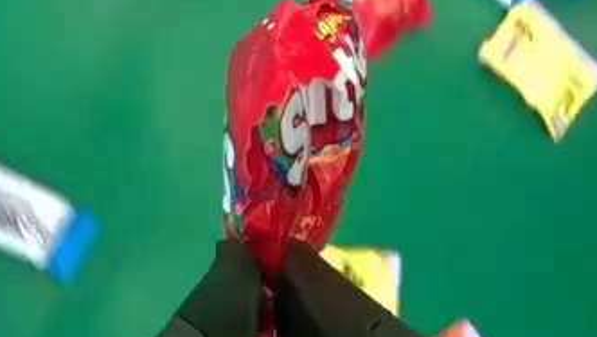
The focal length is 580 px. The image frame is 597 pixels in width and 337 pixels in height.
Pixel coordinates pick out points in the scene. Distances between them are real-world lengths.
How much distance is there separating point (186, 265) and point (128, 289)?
30 mm

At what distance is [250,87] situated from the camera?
103 mm

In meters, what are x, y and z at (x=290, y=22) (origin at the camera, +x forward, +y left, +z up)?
(0.107, 0.002, 0.026)

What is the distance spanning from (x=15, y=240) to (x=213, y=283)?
0.183 meters

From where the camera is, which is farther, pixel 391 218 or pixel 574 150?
pixel 574 150

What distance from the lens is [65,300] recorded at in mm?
241

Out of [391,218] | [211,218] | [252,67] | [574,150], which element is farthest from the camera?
[574,150]

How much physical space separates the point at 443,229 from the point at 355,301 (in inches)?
11.07

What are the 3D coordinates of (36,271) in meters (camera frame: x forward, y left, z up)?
(0.239, 0.113, -0.045)

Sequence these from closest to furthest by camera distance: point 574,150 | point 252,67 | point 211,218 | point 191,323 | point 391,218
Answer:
1. point 191,323
2. point 252,67
3. point 211,218
4. point 391,218
5. point 574,150

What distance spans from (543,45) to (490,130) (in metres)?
0.089

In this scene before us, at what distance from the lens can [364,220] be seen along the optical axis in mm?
328

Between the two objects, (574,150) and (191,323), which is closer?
(191,323)

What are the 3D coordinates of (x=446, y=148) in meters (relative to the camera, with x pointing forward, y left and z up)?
(0.374, -0.089, 0.012)

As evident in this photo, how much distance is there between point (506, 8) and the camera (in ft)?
1.463

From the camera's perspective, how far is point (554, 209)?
400mm

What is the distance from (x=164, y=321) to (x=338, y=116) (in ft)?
0.608

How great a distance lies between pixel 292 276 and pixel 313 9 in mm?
51

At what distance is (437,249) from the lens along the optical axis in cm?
34.6

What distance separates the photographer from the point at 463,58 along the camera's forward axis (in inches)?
16.08

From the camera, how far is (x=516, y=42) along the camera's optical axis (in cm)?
42.8

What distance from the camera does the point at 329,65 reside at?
4.17 inches

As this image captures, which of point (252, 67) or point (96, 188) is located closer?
point (252, 67)
